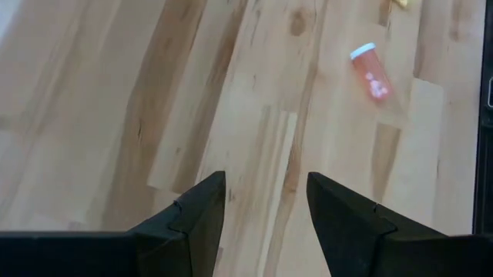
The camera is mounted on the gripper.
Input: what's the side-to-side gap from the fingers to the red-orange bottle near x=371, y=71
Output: Something like 14.1 cm to the right.
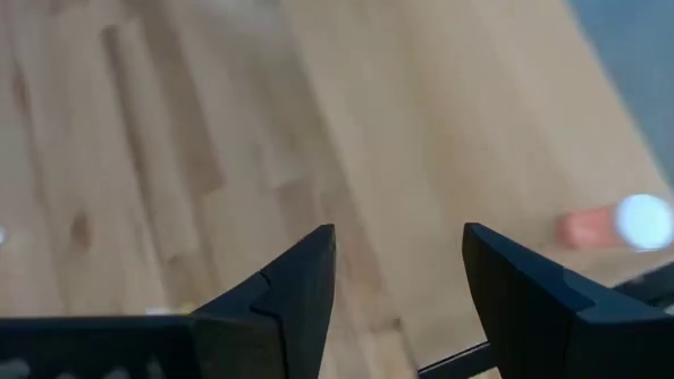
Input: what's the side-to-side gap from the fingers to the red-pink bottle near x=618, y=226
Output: Something like 10.8 cm to the right.
